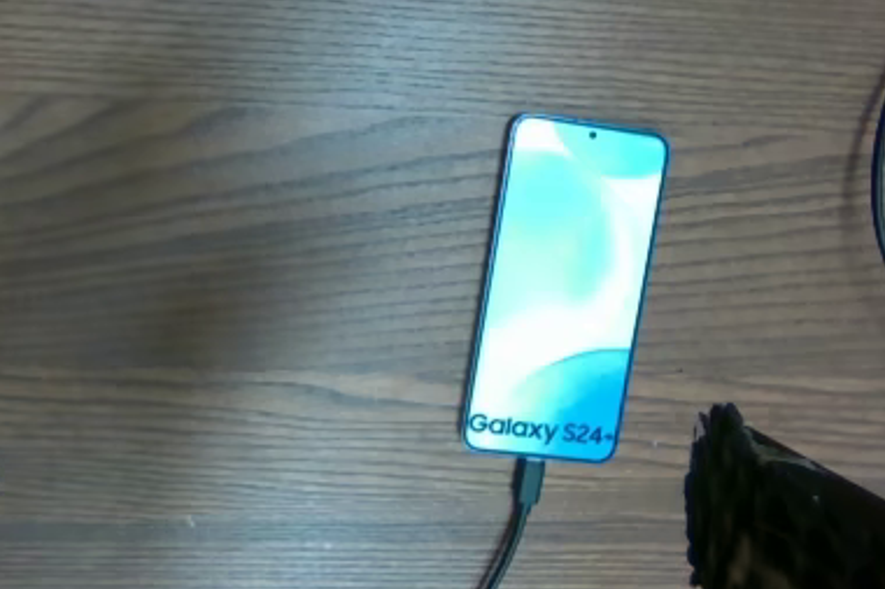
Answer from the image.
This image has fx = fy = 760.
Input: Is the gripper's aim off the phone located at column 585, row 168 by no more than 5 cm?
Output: Nope
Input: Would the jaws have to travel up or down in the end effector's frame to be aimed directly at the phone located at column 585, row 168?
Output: Down
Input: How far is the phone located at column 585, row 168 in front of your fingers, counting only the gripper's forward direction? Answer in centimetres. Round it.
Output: Approximately 24 cm
